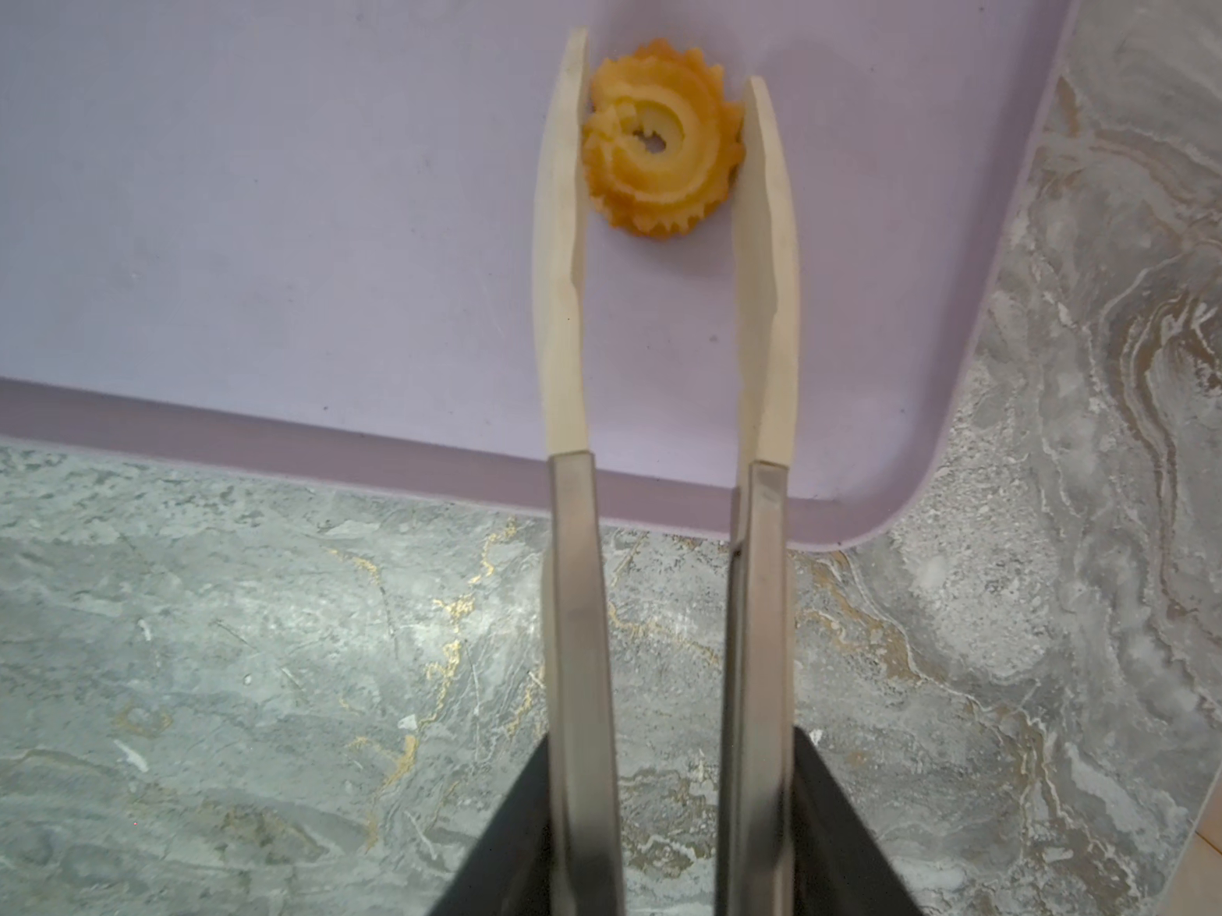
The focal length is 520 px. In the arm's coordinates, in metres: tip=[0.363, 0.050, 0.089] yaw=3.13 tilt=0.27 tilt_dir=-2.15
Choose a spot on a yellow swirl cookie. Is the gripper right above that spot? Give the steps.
Yellow swirl cookie: at (664, 150)
Going straight down, the gripper lands at: (706, 764)
Gap right in the image ≈ -0.001 m
Gap up in the image ≈ 0.110 m
Image right, in the arm's axes = (cos(yaw), sin(yaw)) = (cos(3.13), sin(3.13)) = (-1.000, 0.012)
Image up, in the arm's axes = (-sin(yaw), cos(yaw)) = (-0.012, -1.000)
Move = gap right * image right + gap up * image up = -0.001 * (-1.000, 0.012) + 0.110 * (-0.012, -1.000) = (0.000, -0.110) m
Goal = tip + move = (0.363, 0.050) + (0.000, -0.110) = (0.363, -0.060) m
Length of the move = sqrt(0.000^2 + (-0.110)^2) = 0.110 m
Lined up (within 0.02 m)? 0.110 >= 0.02, so no
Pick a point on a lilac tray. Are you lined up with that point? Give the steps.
Lilac tray: at (248, 180)
Going straight down, the gripper lands at: (706, 764)
Gap right in the image ≈ -0.099 m
Gap up in the image ≈ 0.103 m
Image right, in the arm's axes = (cos(yaw), sin(yaw)) = (cos(3.13), sin(3.13)) = (-1.000, 0.012)
Image up, in the arm's axes = (-sin(yaw), cos(yaw)) = (-0.012, -1.000)
Move = gap right * image right + gap up * image up = -0.099 * (-1.000, 0.012) + 0.103 * (-0.012, -1.000) = (0.098, -0.104) m
Goal = tip + move = (0.363, 0.050) + (0.098, -0.104) = (0.461, -0.054) m
Length of the move = sqrt(0.098^2 + (-0.104)^2) = 0.143 m
Lined up (within 0.02 m)? 0.143 >= 0.02, so no
